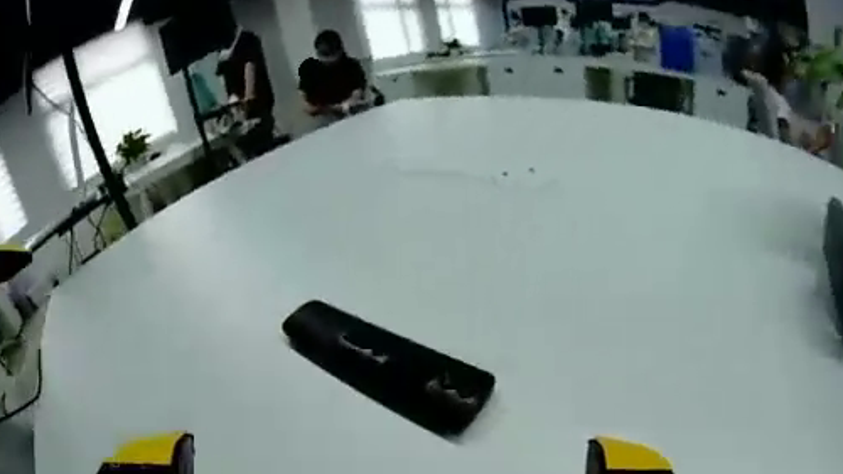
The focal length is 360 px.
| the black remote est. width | 4 cm. |
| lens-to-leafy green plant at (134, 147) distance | 208 cm. |
